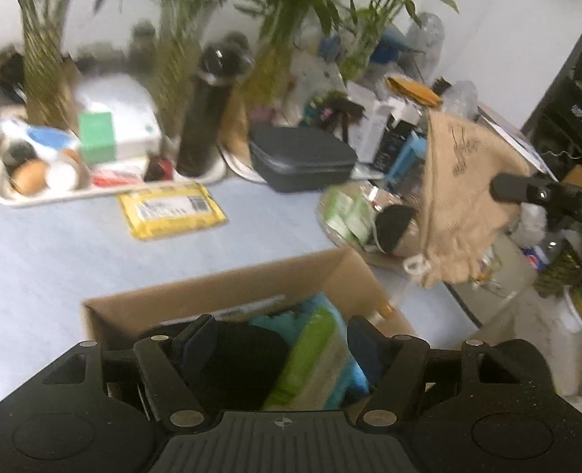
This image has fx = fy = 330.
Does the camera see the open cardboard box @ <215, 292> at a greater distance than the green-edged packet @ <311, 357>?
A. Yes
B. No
A
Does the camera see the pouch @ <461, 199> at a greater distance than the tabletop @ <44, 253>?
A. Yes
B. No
B
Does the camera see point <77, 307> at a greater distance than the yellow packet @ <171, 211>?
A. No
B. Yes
A
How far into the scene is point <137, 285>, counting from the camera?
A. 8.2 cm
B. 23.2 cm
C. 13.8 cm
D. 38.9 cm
D
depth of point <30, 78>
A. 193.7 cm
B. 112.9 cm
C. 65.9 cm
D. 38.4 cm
D
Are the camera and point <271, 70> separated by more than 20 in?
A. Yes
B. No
A
